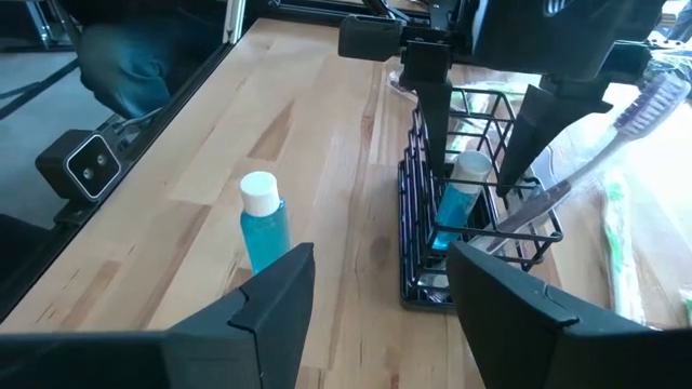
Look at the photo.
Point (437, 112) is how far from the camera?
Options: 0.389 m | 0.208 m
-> 0.208 m
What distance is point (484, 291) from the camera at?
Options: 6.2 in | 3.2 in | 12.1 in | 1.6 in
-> 3.2 in
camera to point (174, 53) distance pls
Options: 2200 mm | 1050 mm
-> 1050 mm
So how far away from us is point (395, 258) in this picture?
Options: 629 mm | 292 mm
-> 292 mm
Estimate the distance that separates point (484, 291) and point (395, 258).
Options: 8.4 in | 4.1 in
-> 8.4 in
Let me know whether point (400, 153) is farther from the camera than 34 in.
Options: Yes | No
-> No
